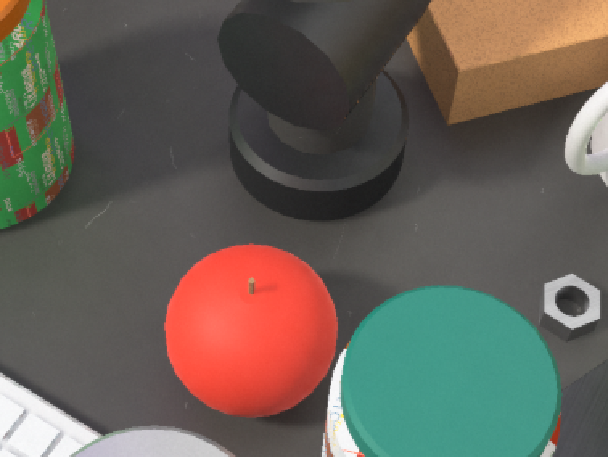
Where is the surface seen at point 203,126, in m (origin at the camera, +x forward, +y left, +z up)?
(0.664, 0.052, 0.053)

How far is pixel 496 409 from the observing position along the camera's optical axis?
434 millimetres

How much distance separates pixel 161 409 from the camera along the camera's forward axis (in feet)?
1.910

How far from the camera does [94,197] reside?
2.097ft

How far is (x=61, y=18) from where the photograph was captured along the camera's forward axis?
69.8 cm

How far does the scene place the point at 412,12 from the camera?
564 millimetres

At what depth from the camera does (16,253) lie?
0.621 metres

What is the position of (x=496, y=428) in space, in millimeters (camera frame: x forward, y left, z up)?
(430, -64, -66)

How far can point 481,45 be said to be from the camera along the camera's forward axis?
638 millimetres

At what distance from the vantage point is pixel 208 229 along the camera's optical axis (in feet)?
2.073

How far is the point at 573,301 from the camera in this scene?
0.618 meters
